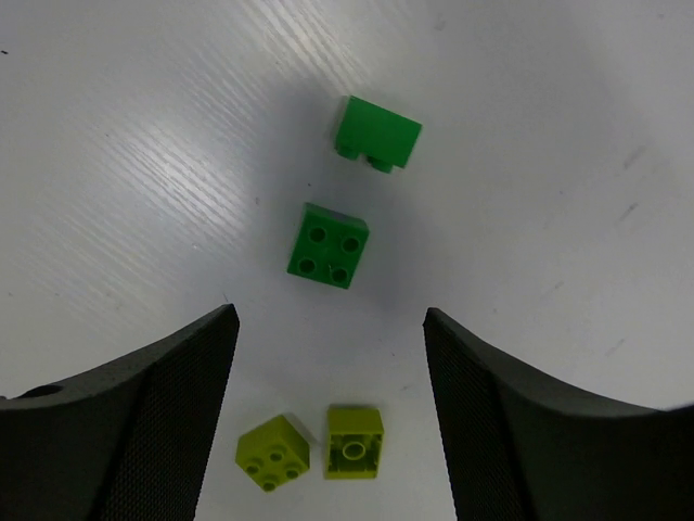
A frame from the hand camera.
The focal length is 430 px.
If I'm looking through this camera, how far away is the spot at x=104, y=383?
roughly 80 millimeters
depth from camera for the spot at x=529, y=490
roughly 67 millimeters
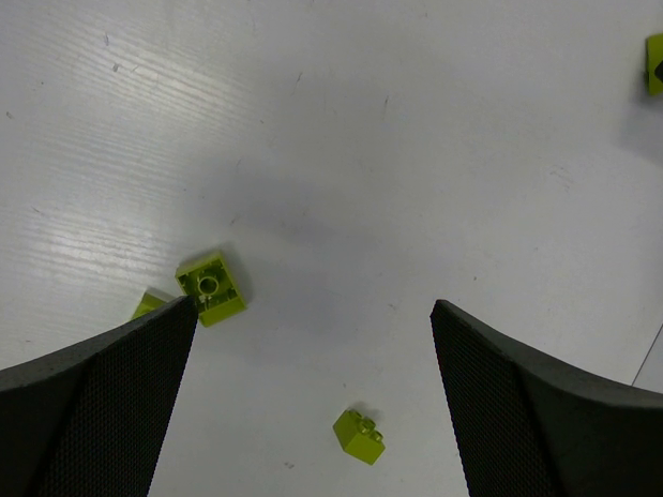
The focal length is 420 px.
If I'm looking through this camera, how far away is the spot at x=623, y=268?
roughly 401 millimeters
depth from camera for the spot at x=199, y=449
roughly 322 millimeters
